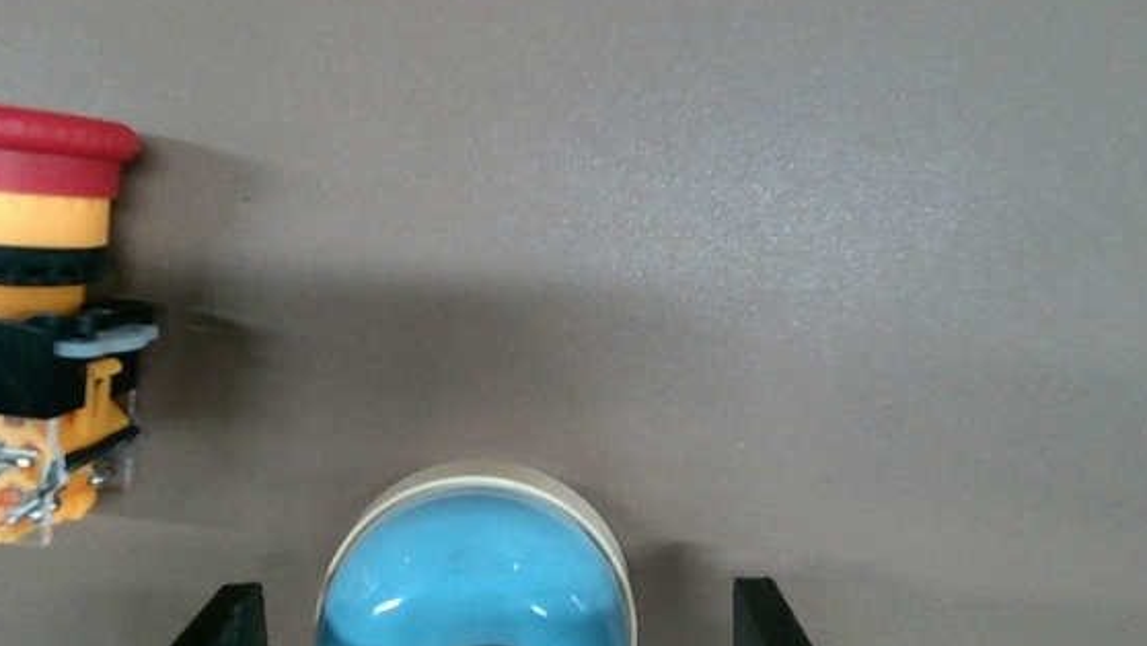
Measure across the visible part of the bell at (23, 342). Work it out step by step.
Real size ~ 7.5 cm
Opposite edges: (23, 110), (23, 540)
Apparent size = 540 - 110 = 430 px
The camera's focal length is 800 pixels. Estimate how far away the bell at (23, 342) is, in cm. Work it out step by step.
Distance from the camera = focal length * real size / apparent size = 800 * 7.5 / 430 = 14.0 cm
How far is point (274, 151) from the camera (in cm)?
16.3
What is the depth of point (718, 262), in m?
0.164
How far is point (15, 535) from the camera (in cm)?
14.0
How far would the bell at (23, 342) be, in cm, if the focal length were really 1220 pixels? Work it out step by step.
Distance from the camera = focal length * real size / apparent size = 1220 * 7.5 / 430 = 21.3 cm
